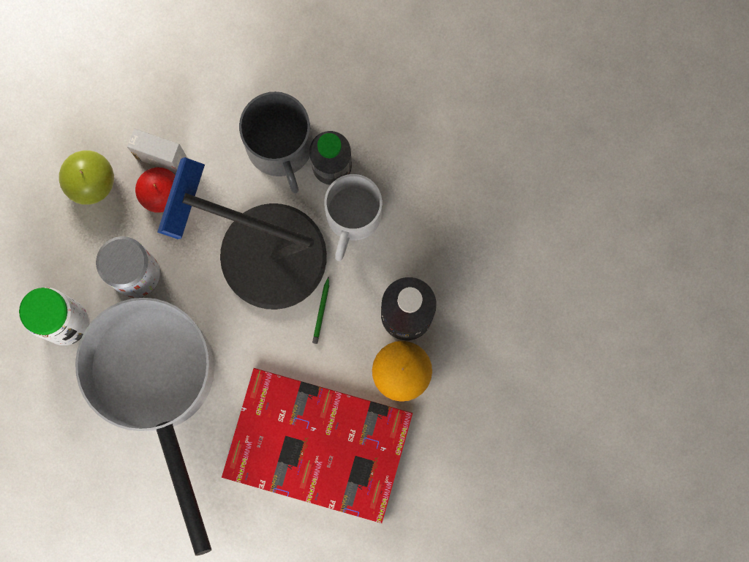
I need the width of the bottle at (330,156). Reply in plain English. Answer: Maybe 5 cm.
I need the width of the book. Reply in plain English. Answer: About 15 cm, judging by the image.
